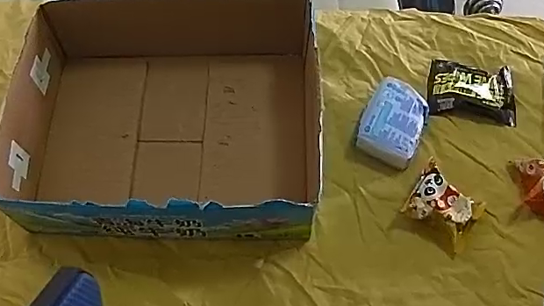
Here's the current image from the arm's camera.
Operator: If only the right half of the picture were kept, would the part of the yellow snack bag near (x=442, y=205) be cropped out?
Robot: no
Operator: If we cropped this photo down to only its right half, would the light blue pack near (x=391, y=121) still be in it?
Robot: yes
